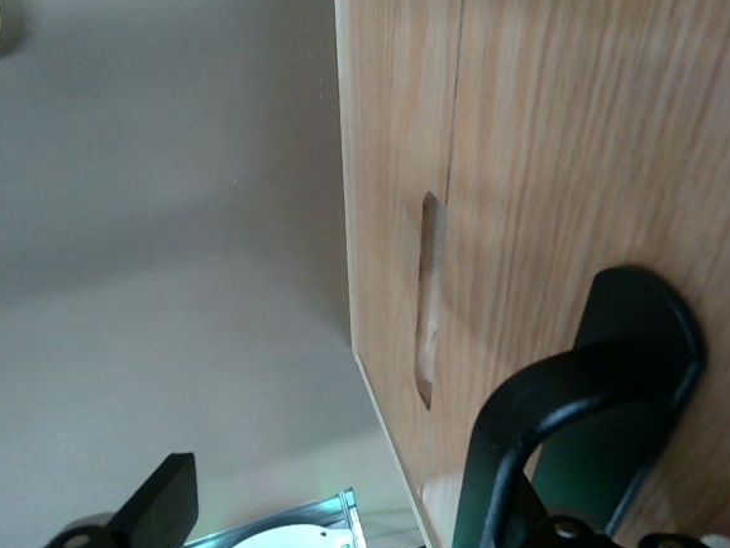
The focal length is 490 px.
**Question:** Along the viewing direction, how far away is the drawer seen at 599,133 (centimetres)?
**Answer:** 10.6

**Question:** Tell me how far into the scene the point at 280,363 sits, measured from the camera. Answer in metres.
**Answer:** 0.432

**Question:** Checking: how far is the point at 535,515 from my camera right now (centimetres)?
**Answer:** 10.9

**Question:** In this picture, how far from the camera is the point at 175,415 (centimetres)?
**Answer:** 43.1

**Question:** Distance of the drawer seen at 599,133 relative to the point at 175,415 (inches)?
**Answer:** 16.5

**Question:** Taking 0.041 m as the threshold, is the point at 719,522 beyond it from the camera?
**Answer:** Yes.

